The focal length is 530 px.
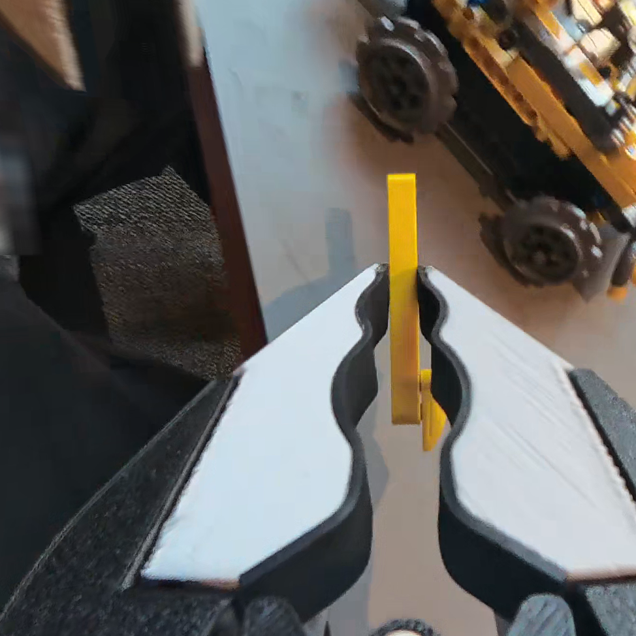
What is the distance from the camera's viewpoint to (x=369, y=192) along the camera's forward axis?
19.7 centimetres

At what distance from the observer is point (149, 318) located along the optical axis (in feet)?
2.733

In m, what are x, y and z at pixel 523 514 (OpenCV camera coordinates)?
(0.028, 0.026, 0.066)

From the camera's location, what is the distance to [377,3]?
218 mm

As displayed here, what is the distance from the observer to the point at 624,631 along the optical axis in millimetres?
52

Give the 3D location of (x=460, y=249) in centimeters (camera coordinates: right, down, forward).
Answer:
(5.9, -2.8, 20.5)

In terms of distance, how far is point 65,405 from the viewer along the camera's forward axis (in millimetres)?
247

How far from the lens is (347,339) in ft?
0.347

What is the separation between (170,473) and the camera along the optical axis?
8.1 centimetres

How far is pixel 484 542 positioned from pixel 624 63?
0.181 m

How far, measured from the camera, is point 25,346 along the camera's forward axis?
0.818 feet

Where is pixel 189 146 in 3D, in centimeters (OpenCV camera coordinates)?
(-4.4, -6.4, 20.9)

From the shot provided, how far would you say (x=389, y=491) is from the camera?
0.173 metres
